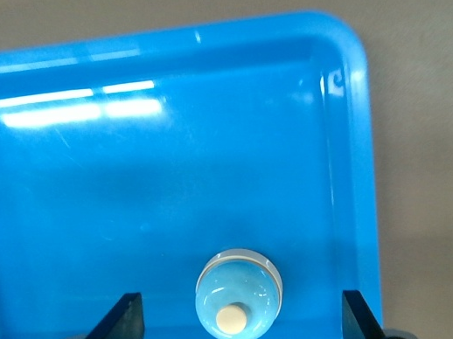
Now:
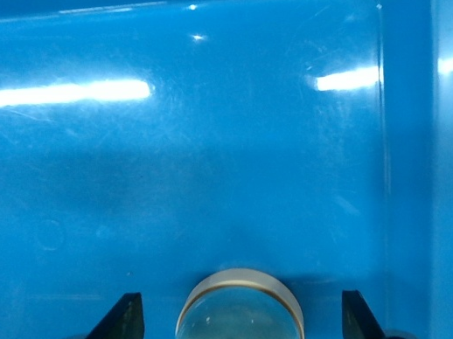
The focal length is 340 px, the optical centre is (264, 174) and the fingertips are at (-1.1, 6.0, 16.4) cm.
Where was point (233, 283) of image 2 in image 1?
[232, 257]
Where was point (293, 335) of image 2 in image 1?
[273, 291]
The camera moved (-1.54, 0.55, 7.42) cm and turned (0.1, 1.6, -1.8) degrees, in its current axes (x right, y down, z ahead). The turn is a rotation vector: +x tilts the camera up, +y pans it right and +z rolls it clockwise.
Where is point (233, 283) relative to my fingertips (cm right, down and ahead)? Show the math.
Match in image 1: (232, 257)
Lens distortion: small
Corrected for the turn = (232, 257) rotated by (-0.1, -1.6, 1.8) degrees = (220, 257)
Disparity in y = 257 - 283 = -26 px
Pixels from centre = 257 - 174 = 83 px
Depth = (focal length * move down - pixels from centre * move ahead) / disparity = (340 * 0.55 - 83 * 7.42) / (-26) = (187 - 615.86) / (-26) = -428.86 / (-26) = 16.5 cm
Right of the camera = (x - centre x) * depth / focal length = (233 - 264) * 16.5 / 340 = -1.5 cm
Down from the camera = (y - centre y) * depth / focal length = (283 - 174) * 16.5 / 340 = 5.3 cm
Offset = (right, down, depth) - fingertips = (-1.5, 5.3, 16.5) - (-1.1, 6.0, 16.4) = (-0.4, -0.7, 0.1) cm
Between the fingers? yes
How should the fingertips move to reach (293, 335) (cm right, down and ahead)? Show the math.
Match in image 1: (273, 291)
Lens distortion: small
Corrected for the turn = (273, 291) rotated by (-0.1, -1.6, 1.8) degrees = (260, 292)
Disparity in y = 292 - 335 = -43 px
Pixels from centre = 292 - 174 = 118 px
Depth = (focal length * move down - pixels from centre * move ahead) / disparity = (340 * 0.55 - 118 * 7.42) / (-43) = (187 - 875.56) / (-43) = -688.56 / (-43) = 16.0 cm
Right of the camera = (x - centre x) * depth / focal length = (293 - 264) * 16.0 / 340 = 1.4 cm
Down from the camera = (y - centre y) * depth / focal length = (335 - 174) * 16.0 / 340 = 7.6 cm
Offset = (right, down, depth) - fingertips = (1.4, 7.6, 16.0) - (-1.1, 6.0, 16.4) = (2.5, 1.6, -0.4) cm
Between the fingers? maybe
